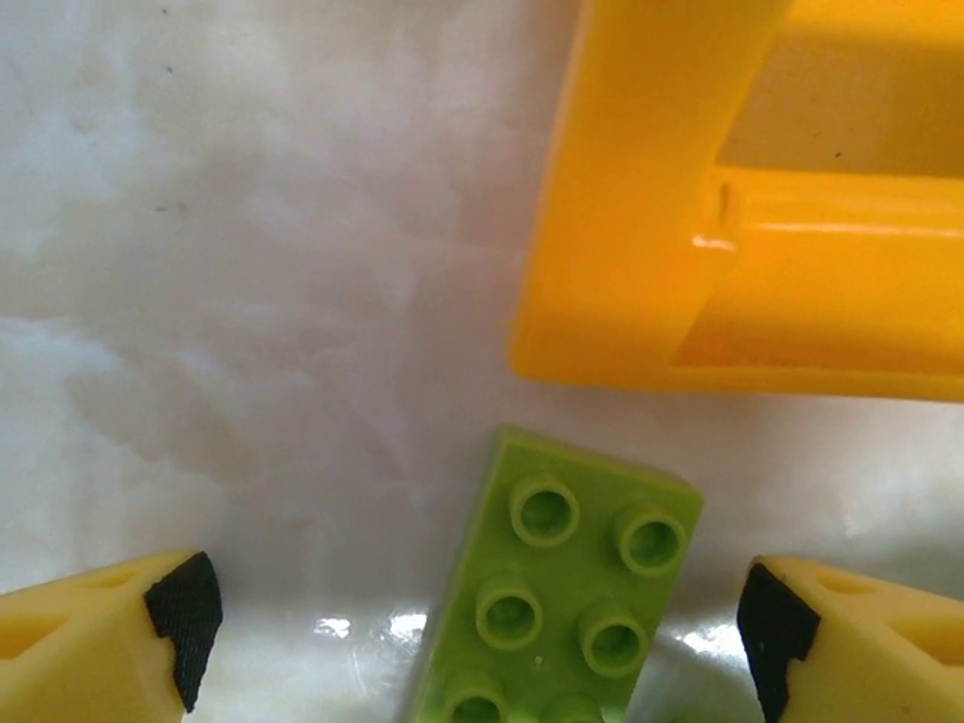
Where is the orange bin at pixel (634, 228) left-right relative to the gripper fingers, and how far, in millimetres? right: 11
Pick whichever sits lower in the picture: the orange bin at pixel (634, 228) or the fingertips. the fingertips
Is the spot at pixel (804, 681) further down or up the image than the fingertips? down
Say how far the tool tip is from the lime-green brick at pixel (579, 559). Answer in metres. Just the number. 0.018
